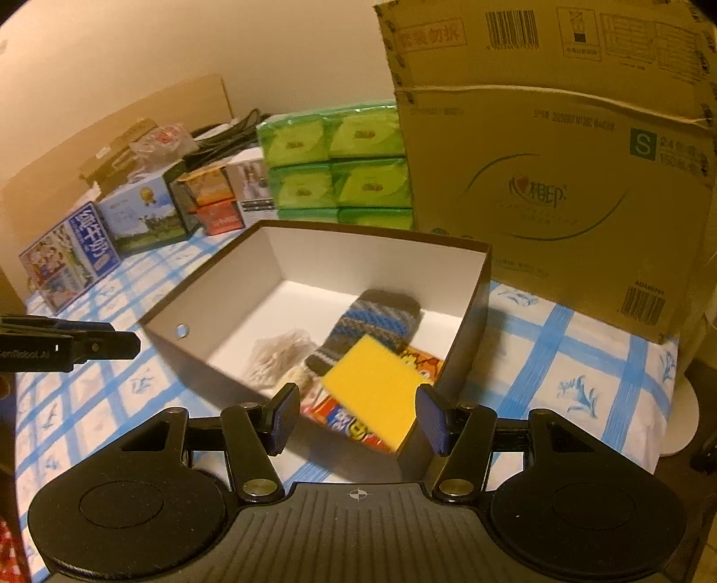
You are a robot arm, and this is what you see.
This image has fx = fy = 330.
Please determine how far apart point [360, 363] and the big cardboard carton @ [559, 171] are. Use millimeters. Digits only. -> 296
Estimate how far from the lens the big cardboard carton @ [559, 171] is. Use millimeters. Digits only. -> 290
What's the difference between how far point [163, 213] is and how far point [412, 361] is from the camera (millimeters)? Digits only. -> 389
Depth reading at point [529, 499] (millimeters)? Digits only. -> 50
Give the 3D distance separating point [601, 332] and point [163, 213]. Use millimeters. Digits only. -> 978
